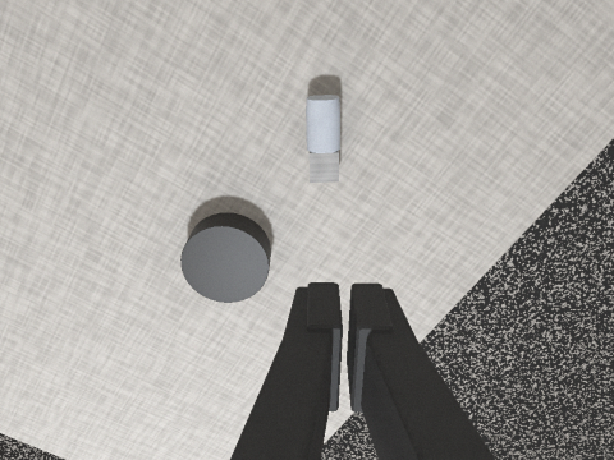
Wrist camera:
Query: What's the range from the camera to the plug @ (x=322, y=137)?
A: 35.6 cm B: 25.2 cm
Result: B
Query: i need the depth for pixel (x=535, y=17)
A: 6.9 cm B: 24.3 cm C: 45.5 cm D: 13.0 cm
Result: B
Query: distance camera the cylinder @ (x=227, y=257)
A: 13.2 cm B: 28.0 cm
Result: B
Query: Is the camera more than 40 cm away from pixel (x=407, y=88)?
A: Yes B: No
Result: B
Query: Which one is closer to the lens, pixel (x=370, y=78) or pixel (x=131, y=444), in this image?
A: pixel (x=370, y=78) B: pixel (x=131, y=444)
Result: A
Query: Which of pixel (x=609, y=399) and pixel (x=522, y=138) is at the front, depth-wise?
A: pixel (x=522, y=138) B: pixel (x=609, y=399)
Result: A
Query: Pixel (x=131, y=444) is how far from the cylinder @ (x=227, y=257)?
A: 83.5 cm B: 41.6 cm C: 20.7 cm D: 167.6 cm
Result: C
